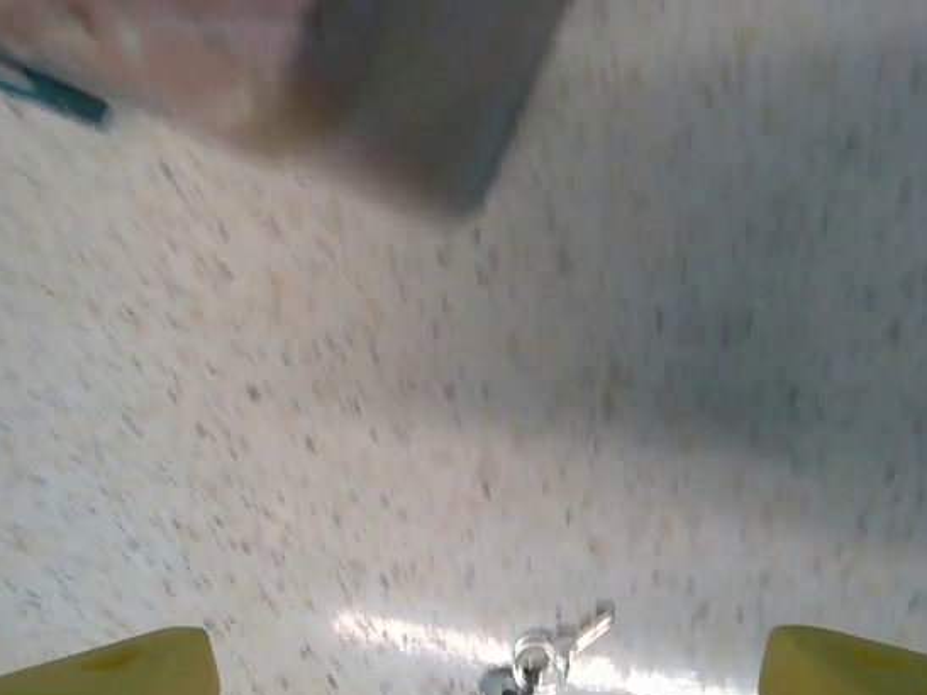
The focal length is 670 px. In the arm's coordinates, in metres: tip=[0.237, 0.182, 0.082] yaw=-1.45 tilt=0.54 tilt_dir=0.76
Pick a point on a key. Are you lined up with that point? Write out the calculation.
Key: pixel (526, 665)
Going straight down, the gripper lands at: (588, 544)
Gap right in the picture ~ -0.016 m
Gap up in the picture ~ -0.032 m
Picture right, in the arm's axes = (cos(yaw), sin(yaw)) = (cos(-1.45), sin(-1.45)) = (0.121, -0.993)
Picture up, in the arm's axes = (-sin(yaw), cos(yaw)) = (0.993, 0.121)
Move = gap right * picture right + gap up * picture up = -0.016 * (0.121, -0.993) + (-0.032) * (0.993, 0.121) = (-0.034, 0.012) m
Target = tip + move = (0.237, 0.182) + (-0.034, 0.012) = (0.203, 0.194) m
Distance to move = sqrt((-0.034)**2 + 0.012**2) = 0.036 m
Lined up (within 0.02 m)? 0.036 >= 0.02, so no
